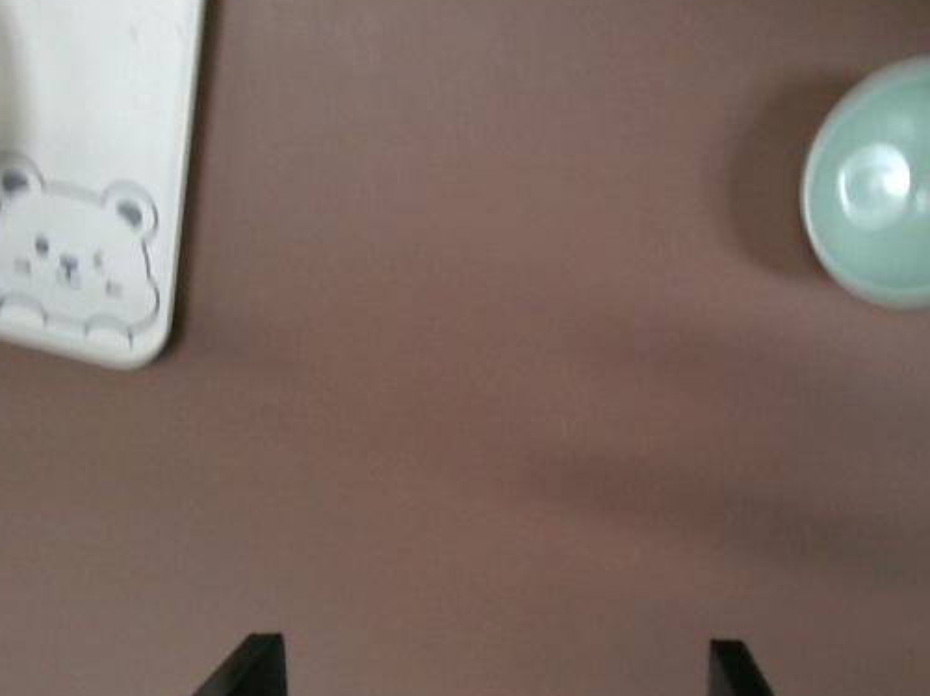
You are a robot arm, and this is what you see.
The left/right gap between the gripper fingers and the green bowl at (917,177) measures 22.4cm to the right.
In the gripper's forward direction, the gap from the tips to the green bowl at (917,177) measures 26.3cm.
